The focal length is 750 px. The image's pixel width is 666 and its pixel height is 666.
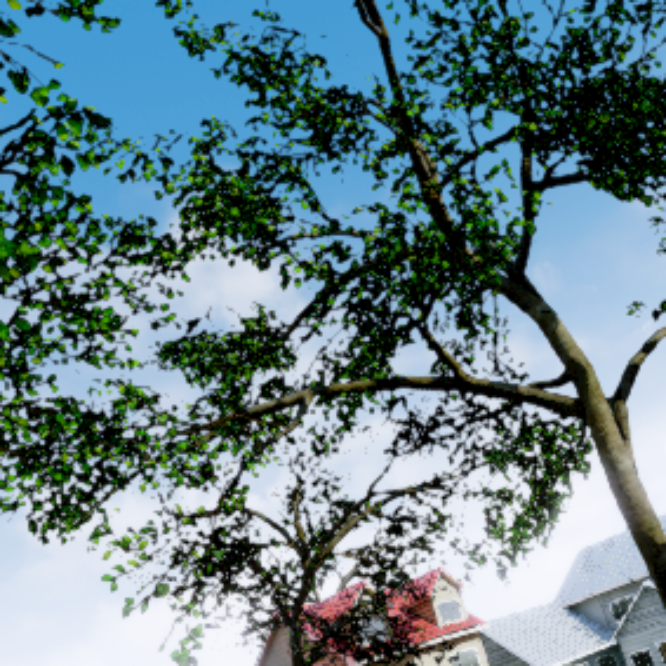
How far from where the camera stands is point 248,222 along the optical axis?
14.7m

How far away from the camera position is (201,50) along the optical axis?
70.6 feet

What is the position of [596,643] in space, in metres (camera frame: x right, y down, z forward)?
(15.28, 17.97, 39.76)

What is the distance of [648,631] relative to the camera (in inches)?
1446

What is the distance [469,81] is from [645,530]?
10.4 meters

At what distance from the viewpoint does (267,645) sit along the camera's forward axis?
1352 inches

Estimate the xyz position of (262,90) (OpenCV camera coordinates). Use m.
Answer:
(-1.52, -6.06, 20.88)

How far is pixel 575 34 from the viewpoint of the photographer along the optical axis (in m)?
18.5

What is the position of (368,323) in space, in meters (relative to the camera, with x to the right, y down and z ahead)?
(1.32, -0.19, 23.95)

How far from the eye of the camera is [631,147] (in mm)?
20196

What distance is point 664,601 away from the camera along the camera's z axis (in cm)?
1552

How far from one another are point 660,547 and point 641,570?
28247 mm

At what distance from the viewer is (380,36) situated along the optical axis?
64.1ft

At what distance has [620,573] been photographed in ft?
138
